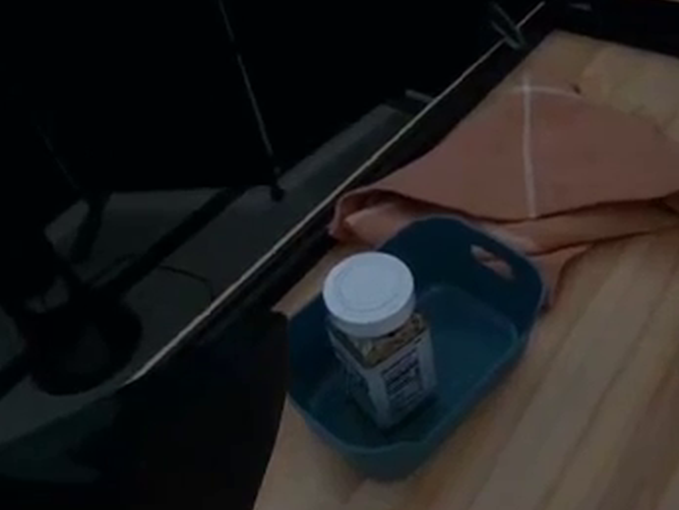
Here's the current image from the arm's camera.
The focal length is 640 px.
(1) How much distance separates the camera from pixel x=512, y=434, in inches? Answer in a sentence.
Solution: The z-distance from the camera to pixel x=512, y=434 is 14.3 in.
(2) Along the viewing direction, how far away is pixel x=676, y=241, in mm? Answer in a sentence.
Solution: The camera is separated from pixel x=676, y=241 by 434 mm.
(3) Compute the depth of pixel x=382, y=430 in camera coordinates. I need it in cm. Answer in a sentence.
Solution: The z-distance from the camera to pixel x=382, y=430 is 37.0 cm.
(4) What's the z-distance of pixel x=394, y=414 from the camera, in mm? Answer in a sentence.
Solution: The z-distance from the camera to pixel x=394, y=414 is 361 mm.
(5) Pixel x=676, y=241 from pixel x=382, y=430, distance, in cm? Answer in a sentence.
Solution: Measured point to point, pixel x=676, y=241 and pixel x=382, y=430 are 25.3 cm apart.
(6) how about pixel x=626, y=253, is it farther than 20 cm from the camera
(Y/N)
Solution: Y.
